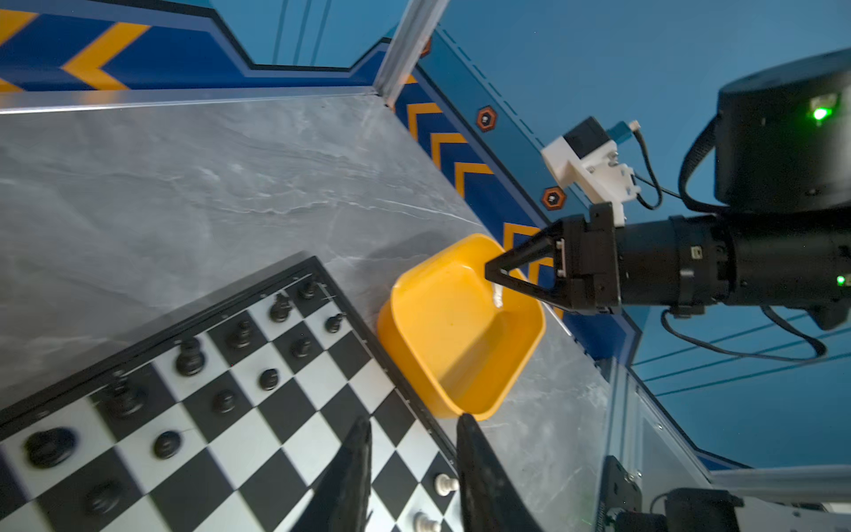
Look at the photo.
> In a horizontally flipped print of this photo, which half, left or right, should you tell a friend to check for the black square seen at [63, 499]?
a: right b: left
a
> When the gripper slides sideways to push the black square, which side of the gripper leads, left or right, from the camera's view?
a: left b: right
a
